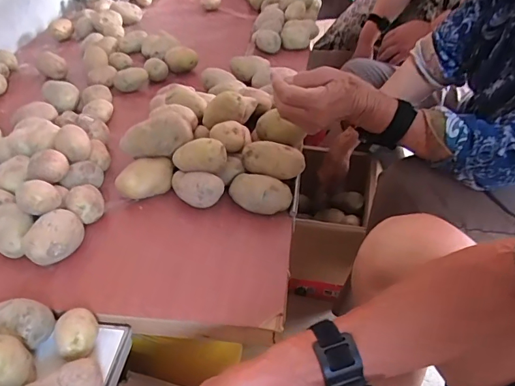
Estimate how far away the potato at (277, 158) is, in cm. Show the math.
Edge pixels: (243, 153), (304, 168)
True span ~ 9.5 cm
Span in the image = sqrt((304 - 243)**2 + (168 - 153)**2) = 63 px
Focal length ~ 420 px
Distance = focal length * true span / span in the image = 420 * 9.5 / 63 = 63.3 cm
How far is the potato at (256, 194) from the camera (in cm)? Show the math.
Edge pixels: (228, 188), (292, 201)
True span ~ 9.7 cm
Span in the image = sqrt((292 - 228)**2 + (201 - 188)**2) = 65 px
Distance = focal length * true span / span in the image = 420 * 9.7 / 65 = 62.7 cm
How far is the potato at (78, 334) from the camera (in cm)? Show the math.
Edge pixels: (75, 308), (75, 359)
True span ~ 6.0 cm
Span in the image = 359 - 308 = 51 px
Distance = focal length * true span / span in the image = 420 * 6.0 / 51 = 49.4 cm
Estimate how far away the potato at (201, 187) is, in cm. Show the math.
Edge pixels: (172, 189), (224, 189)
True span ~ 7.8 cm
Span in the image = 224 - 172 = 52 px
Distance = focal length * true span / span in the image = 420 * 7.8 / 52 = 63.0 cm
